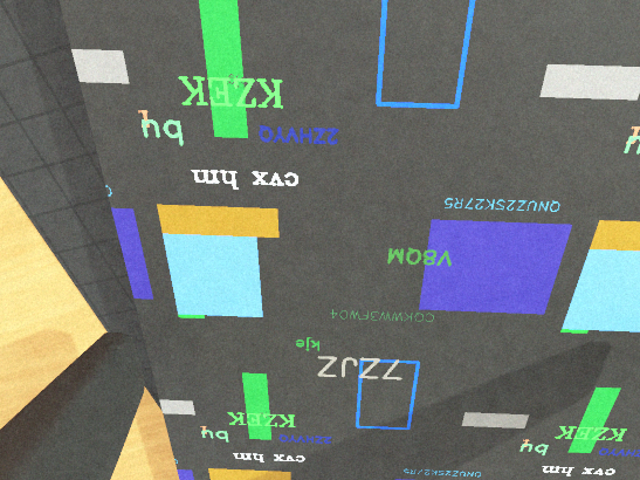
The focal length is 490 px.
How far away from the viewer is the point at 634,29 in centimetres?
7.1

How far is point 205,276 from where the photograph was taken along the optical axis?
0.333ft

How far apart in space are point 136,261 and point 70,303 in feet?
0.107

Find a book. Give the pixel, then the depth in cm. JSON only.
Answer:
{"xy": [407, 213], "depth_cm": 9.0}

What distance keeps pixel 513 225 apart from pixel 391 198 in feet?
0.078

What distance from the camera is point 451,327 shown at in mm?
105

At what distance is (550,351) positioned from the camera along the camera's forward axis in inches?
4.20

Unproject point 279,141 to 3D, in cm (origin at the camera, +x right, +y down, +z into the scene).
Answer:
(-0.7, -1.7, 8.4)

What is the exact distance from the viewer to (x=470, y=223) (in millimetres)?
91

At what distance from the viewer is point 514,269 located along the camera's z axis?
0.096 meters

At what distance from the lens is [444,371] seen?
11.2 cm

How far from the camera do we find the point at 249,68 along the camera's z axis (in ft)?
0.256

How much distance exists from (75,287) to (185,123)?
5.8 cm

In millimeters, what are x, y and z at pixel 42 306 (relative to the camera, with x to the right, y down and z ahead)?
(-67, 16, 122)

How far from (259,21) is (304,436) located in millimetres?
100
